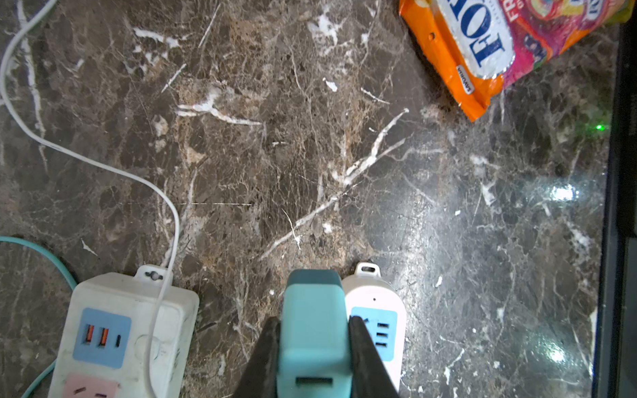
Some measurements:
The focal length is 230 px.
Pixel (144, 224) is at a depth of 0.184 m.
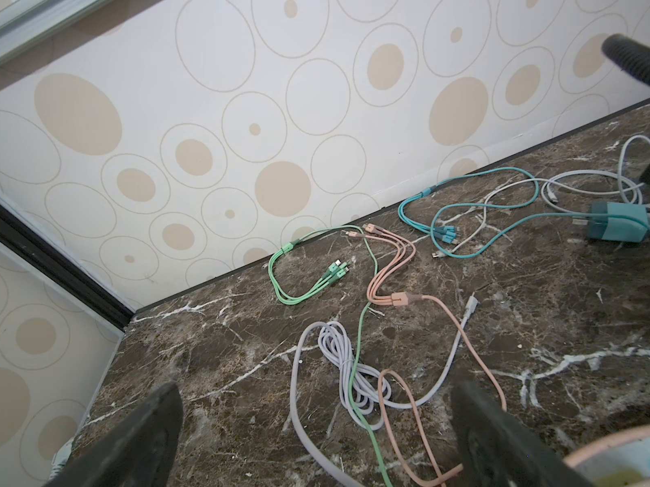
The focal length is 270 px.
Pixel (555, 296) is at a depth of 0.313 m.
